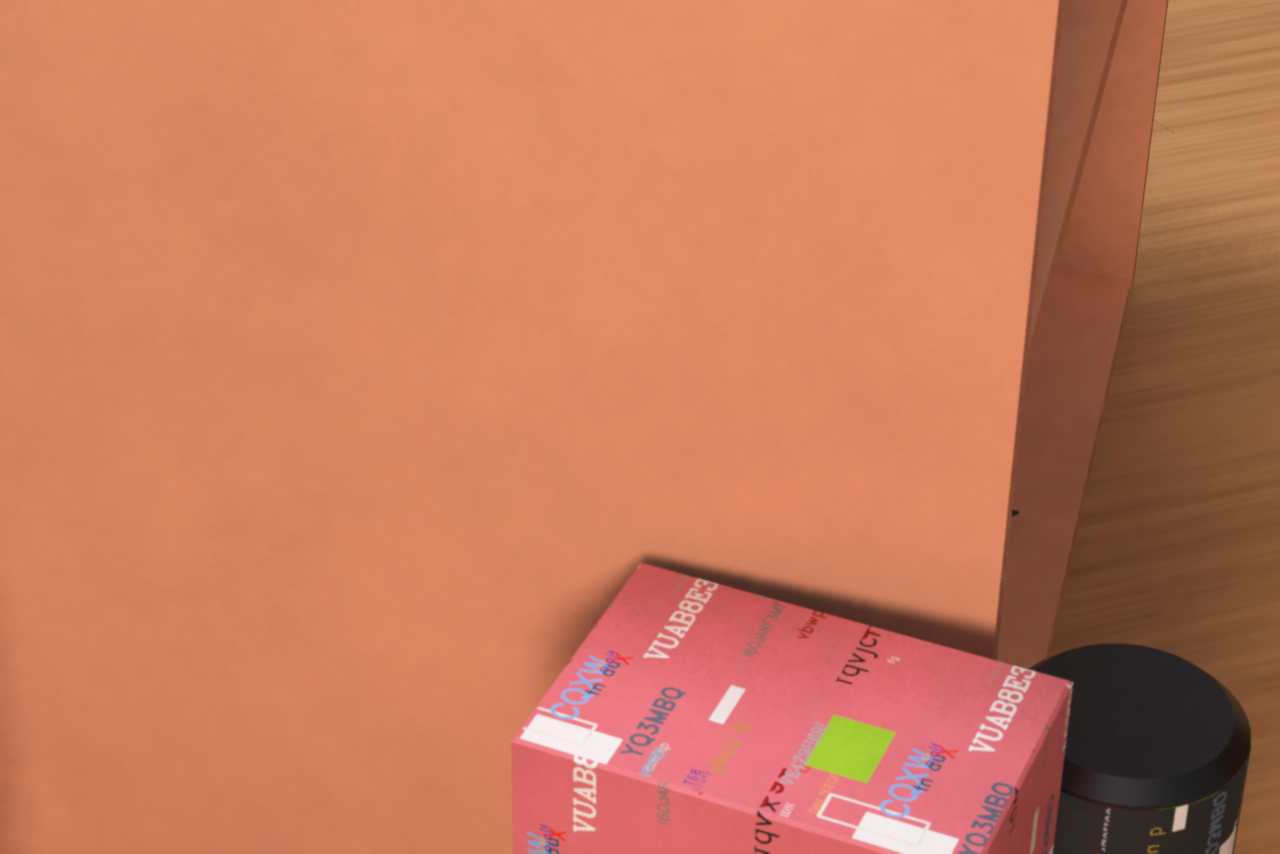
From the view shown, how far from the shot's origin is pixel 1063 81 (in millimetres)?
724

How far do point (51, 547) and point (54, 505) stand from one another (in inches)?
0.49

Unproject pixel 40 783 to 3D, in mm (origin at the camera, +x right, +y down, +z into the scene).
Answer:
(-145, 86, 748)

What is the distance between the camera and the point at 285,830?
73.6cm

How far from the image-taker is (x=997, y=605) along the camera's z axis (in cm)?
64.7

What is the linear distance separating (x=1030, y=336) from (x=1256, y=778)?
0.256 metres

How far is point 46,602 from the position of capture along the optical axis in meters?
0.714

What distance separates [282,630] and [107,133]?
0.128 meters

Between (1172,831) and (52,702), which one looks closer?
(1172,831)

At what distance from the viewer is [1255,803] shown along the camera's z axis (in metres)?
0.837

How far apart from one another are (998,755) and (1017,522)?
0.320 metres

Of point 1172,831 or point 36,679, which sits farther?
point 36,679

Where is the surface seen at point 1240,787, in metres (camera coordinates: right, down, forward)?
(0.128, 0.077, 0.656)

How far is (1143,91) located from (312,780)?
0.409 meters

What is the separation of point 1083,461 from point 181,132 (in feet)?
1.306

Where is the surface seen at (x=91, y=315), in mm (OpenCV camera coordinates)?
(-118, -24, 664)

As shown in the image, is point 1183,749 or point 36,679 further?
point 36,679

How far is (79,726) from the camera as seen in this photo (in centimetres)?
73.4

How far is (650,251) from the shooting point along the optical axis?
61.9 centimetres

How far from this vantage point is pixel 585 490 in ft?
2.156

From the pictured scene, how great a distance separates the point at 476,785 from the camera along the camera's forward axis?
71.3cm
